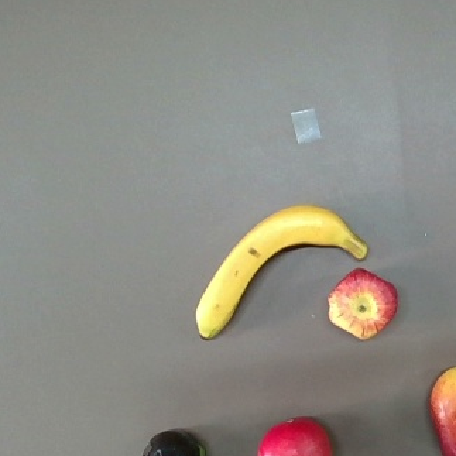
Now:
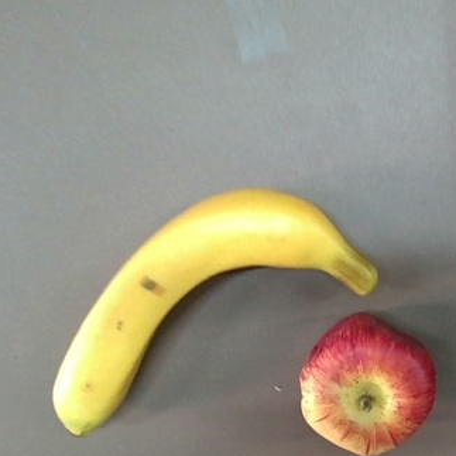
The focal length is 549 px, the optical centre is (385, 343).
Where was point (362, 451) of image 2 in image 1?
[360, 333]
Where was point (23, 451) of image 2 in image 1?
[170, 353]
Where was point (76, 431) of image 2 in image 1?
[206, 335]
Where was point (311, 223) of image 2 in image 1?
[333, 221]
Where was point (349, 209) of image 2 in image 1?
[352, 216]
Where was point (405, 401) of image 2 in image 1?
[382, 306]
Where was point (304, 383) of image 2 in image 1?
[330, 299]
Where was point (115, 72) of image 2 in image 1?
[234, 149]
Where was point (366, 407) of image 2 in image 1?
[362, 310]
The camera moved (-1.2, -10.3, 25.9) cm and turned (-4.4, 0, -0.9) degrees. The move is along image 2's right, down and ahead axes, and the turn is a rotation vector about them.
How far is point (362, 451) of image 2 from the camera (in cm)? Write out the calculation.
Same point in image 1: (360, 333)
Lens distortion: small
Corrected for the turn = (360, 333) rotated by (4.4, 0, 0.9) degrees = (360, 290)
Parallax in y = 290 - 451 = -161 px
Pixels from centre = 290 - 343 = -53 px
Depth = (focal length * move down - pixels from centre * move ahead) / parallax = (549 * (-10.3) - (-53) * 25.9) / (-161) = (-5654.7 - (-1372.7)) / (-161) = -4282 / (-161) = 26.6 cm
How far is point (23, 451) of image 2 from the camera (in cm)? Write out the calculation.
Same point in image 1: (170, 353)
Lens distortion: too large to triangulate
Depth by eye ~ 32.7 cm
